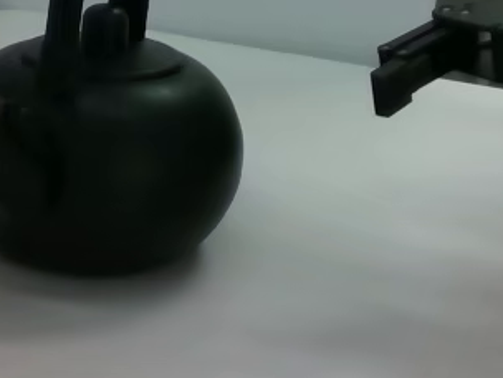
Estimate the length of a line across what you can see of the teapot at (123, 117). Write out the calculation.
True size ≈ 11.7 cm
Endpoints: (11, 44), (236, 191)
Size in pixels = √((236 - 11)² + (191 - 44)²) = 269 px
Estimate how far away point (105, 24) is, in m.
0.428
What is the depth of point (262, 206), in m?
0.517
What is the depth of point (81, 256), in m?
0.407
